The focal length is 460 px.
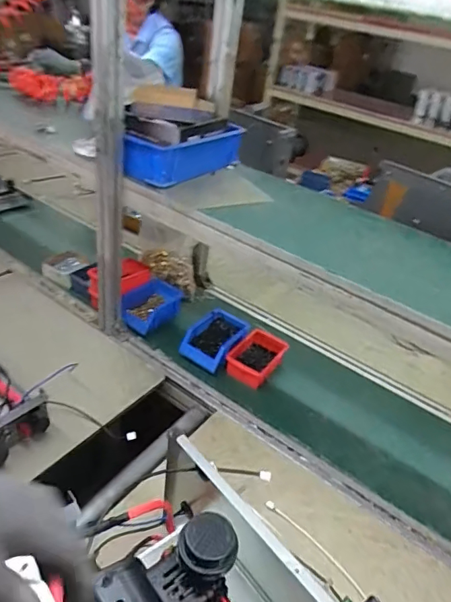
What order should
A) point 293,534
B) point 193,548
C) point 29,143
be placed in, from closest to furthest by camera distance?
1. point 193,548
2. point 293,534
3. point 29,143

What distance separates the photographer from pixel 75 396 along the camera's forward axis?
3.139 ft

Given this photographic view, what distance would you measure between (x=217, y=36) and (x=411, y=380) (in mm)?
970

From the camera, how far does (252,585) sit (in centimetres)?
57.4

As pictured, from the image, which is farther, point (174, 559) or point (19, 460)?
point (19, 460)

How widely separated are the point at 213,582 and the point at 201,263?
3.062 ft

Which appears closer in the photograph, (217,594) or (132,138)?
(217,594)

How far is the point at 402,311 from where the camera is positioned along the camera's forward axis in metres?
0.686

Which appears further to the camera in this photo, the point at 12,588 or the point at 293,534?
the point at 293,534

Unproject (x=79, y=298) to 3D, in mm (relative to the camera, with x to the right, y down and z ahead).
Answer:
(-396, -6, 1242)

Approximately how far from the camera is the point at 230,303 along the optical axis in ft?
4.397

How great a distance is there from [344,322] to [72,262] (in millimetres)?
784

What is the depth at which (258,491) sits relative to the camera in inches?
32.82

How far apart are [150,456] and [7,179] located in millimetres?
1235

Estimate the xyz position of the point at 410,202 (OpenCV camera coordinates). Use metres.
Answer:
(0.520, -0.277, 1.288)

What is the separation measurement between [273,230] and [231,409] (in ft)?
1.301

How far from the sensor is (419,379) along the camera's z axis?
1.231m

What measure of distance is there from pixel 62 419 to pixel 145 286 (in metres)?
0.444

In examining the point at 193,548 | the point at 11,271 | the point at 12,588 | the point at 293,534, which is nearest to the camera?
the point at 12,588

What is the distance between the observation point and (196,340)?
111.8cm

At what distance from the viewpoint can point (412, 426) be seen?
1036 millimetres

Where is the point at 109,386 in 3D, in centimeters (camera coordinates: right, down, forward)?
(-25.4, 18.6, 100.5)

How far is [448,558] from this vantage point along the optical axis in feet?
2.585
